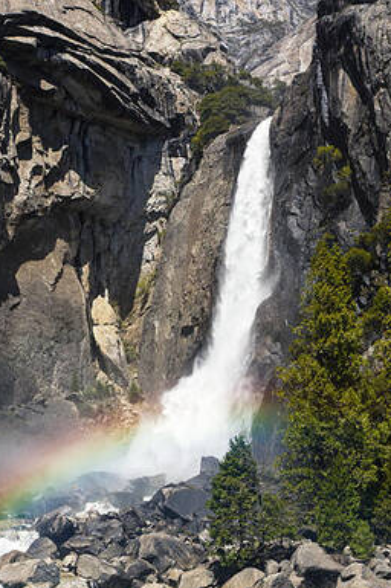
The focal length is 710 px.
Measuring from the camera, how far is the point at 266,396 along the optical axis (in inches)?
1748

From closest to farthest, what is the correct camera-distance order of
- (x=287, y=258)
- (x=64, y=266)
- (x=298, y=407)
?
(x=298, y=407) → (x=287, y=258) → (x=64, y=266)

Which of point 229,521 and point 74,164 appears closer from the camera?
point 229,521

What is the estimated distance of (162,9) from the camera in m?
81.1

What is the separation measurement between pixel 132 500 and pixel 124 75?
35.3 metres

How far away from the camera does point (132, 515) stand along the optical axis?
109 ft

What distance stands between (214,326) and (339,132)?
1794cm

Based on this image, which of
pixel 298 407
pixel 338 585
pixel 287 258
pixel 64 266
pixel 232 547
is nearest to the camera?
pixel 338 585

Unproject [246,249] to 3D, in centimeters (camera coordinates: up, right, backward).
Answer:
(335, 401, -5538)

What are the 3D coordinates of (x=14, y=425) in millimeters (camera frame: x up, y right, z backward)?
(-9992, -13675, -52974)

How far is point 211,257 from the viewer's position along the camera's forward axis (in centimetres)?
5852

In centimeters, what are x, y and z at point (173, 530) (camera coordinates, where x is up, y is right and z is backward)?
(-1050, -98, -3051)

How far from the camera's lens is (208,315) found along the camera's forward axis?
185 feet

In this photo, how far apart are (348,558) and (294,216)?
30.1 m

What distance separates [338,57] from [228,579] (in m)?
34.2

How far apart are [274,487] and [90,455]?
96.8 feet

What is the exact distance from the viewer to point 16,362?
54.5 meters

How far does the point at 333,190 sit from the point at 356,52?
26.1ft

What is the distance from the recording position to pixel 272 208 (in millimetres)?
52553

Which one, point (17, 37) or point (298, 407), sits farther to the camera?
point (17, 37)

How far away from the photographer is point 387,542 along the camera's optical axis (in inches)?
912

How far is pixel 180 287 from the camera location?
60.5 m

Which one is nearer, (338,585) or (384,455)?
(338,585)
